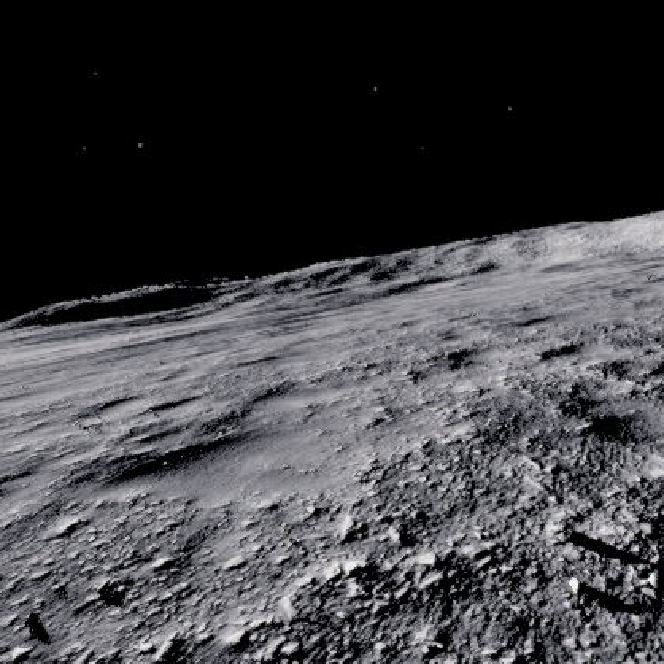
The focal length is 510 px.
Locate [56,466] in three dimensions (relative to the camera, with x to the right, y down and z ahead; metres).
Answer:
(-2.17, 1.05, 3.88)

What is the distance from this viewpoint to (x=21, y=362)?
16893 millimetres

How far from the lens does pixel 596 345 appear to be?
217 inches

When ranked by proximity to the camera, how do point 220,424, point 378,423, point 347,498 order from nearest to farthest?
point 347,498, point 378,423, point 220,424

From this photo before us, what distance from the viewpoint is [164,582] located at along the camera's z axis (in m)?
2.23

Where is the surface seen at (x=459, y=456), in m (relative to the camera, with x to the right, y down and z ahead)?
(0.72, 0.71, 3.13)

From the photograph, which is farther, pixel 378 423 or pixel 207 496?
pixel 378 423

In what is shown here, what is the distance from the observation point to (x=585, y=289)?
11546mm

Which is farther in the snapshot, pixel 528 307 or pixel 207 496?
pixel 528 307

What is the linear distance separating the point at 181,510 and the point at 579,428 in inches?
94.5

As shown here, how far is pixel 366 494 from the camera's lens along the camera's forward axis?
2.80 m

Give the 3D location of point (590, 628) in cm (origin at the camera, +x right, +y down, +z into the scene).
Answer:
(78, 91, 176)

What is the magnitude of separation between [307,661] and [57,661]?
0.91 metres

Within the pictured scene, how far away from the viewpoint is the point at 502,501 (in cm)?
258

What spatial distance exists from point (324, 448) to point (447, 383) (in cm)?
170

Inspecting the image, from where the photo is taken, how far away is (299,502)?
2801mm

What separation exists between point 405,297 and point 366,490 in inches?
742

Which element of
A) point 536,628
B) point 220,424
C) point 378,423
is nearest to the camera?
point 536,628

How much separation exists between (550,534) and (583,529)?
0.14 m

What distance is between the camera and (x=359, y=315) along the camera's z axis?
46.4 feet

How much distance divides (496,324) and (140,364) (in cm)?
663

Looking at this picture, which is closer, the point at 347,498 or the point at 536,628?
the point at 536,628

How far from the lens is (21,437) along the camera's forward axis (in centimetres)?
498
